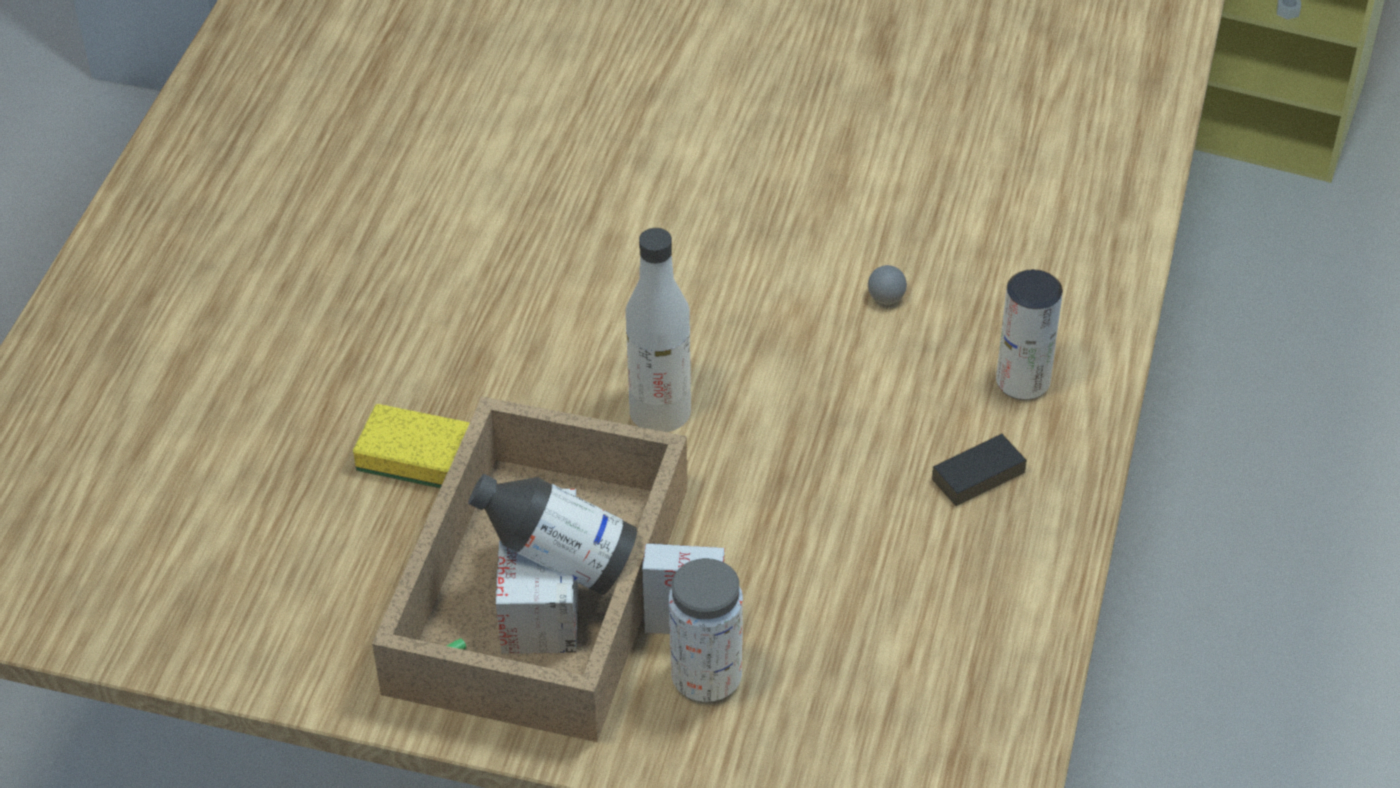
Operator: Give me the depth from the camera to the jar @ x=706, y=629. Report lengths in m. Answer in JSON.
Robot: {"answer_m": 2.1}
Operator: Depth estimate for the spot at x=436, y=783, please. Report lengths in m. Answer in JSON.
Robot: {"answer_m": 3.1}
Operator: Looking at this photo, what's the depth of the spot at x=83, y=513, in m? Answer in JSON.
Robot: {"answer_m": 2.4}
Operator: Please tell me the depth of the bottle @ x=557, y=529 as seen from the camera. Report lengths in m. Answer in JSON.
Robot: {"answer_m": 2.2}
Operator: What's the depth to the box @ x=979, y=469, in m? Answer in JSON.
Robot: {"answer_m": 2.4}
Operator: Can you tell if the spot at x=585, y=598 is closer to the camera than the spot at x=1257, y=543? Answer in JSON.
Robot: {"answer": true}
